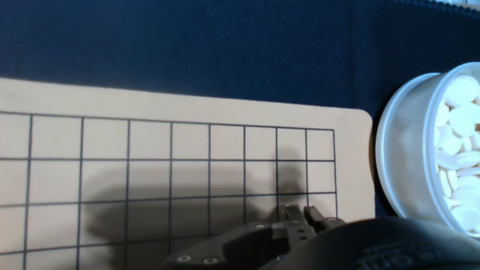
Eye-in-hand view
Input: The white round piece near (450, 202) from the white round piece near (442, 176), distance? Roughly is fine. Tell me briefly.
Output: ~2 cm
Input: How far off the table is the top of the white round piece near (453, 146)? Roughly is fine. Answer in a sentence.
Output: It reaches 4 cm.
